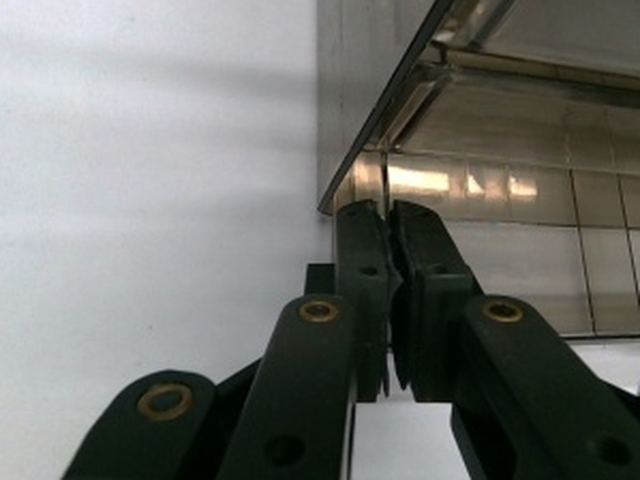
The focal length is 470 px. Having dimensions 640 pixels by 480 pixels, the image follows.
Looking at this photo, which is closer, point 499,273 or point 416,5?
point 416,5

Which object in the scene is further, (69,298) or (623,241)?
(623,241)

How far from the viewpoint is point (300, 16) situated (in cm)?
14.3

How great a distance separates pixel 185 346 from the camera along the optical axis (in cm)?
11.4

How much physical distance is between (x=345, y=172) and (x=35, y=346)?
0.265 feet

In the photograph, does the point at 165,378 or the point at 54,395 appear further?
the point at 54,395

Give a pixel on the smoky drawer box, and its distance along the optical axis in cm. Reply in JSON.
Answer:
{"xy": [585, 196], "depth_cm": 14.3}

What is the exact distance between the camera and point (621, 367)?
0.417 ft

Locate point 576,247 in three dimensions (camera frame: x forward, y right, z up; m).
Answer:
(0.136, 0.078, -0.002)

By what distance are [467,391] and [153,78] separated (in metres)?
0.112

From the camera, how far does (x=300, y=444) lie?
0.048 metres

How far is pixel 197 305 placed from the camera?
4.61 inches

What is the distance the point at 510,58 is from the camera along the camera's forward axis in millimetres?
59

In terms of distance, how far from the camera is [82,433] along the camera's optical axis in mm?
107

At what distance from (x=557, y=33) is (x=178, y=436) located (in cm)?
6.7

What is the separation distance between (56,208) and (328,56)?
75 millimetres

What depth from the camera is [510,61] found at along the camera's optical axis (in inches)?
2.36

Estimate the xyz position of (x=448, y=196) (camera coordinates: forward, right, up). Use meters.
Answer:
(0.132, 0.037, 0.013)
